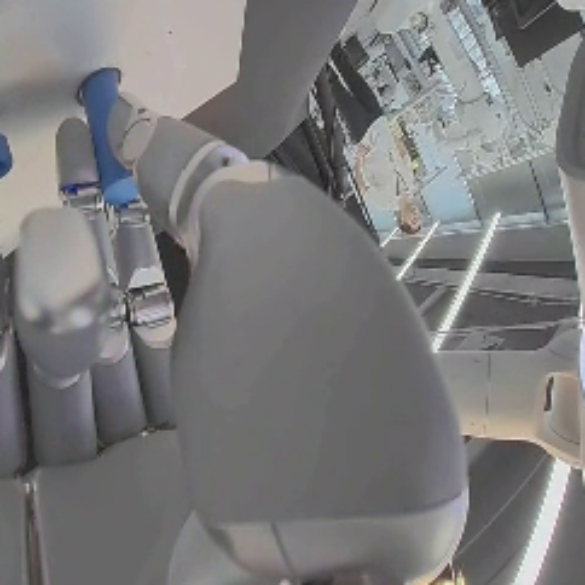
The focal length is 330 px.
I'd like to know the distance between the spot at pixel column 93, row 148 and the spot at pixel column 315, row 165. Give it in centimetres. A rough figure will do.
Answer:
67 centimetres
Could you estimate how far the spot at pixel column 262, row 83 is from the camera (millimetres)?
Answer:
265 millimetres
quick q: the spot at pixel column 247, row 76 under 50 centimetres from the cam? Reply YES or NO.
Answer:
YES
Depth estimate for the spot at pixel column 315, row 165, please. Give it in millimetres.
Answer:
735 millimetres
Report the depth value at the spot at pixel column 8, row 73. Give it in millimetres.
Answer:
68 millimetres
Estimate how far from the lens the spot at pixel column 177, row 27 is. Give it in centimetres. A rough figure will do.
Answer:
12 centimetres
